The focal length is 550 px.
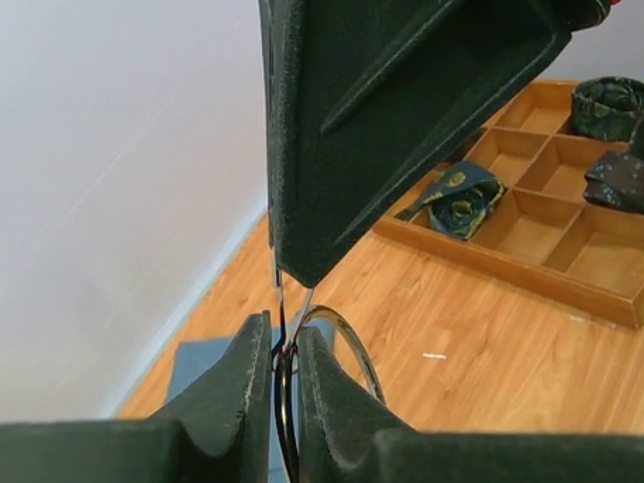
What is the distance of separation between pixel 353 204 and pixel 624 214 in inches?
19.11

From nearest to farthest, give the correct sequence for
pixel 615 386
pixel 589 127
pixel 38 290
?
pixel 615 386, pixel 589 127, pixel 38 290

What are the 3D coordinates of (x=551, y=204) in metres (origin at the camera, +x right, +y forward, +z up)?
(0.243, 0.599, 0.038)

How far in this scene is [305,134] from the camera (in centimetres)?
12.5

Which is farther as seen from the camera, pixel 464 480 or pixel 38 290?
pixel 38 290

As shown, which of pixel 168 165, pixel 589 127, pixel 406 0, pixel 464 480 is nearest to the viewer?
pixel 464 480

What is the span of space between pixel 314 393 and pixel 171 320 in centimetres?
80.5

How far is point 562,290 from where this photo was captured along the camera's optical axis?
1.776 feet

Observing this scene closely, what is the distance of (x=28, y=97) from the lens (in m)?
0.670

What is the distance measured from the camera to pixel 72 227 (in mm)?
734

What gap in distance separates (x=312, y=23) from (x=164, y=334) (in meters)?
0.790

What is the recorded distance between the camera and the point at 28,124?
26.61 inches

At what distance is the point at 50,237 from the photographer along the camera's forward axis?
2.344 feet

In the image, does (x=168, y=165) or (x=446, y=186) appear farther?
(x=168, y=165)

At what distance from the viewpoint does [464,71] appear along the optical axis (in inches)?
5.19

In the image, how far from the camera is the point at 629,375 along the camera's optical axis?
48.5cm

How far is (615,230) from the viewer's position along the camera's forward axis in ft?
1.835

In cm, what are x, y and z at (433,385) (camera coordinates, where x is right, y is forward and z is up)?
(11.4, 57.0, -14.9)

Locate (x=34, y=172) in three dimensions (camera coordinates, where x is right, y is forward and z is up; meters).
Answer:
(-0.371, 0.689, 0.089)

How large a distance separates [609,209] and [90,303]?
657 mm

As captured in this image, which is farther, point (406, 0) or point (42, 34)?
point (42, 34)

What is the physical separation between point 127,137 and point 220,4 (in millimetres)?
253

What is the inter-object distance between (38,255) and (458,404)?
0.555 m
